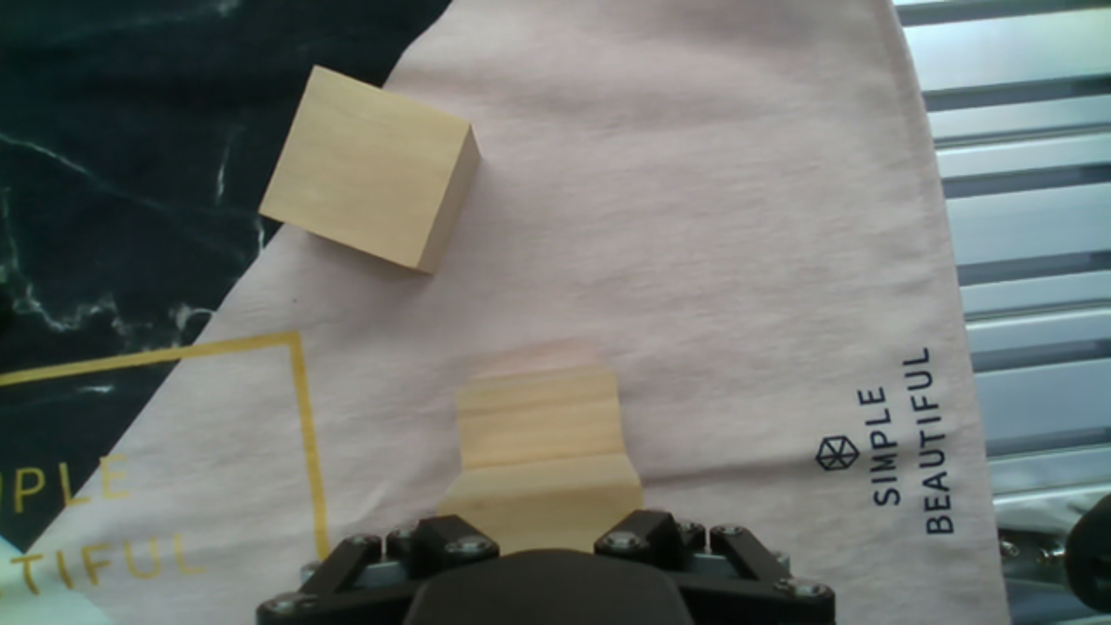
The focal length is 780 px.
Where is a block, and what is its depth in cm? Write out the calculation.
Position in the image: (379, 158)
Endpoints: (346, 244), (402, 98)
Span in pixels = √((402 − 346)² + (244 − 98)²) = 156 px
Real span ≈ 5.7 cm
Depth = focal length × real span ÷ span in pixels = 780 × 5.7 ÷ 156 = 28.5 cm
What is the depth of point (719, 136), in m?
0.35
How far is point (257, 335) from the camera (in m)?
0.34
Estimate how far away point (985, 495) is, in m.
0.34
